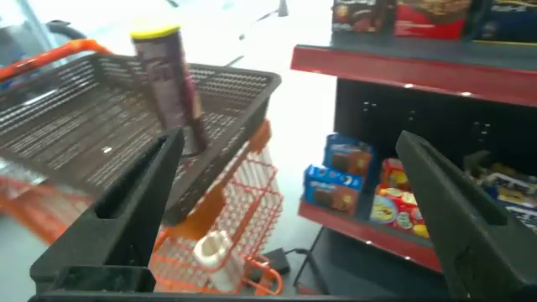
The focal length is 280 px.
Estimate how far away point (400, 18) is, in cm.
41.4
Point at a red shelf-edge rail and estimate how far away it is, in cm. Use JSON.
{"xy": [495, 84], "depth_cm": 34.8}
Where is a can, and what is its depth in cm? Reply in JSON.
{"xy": [157, 41], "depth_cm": 29.3}
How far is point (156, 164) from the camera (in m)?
0.098
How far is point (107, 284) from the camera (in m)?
0.065
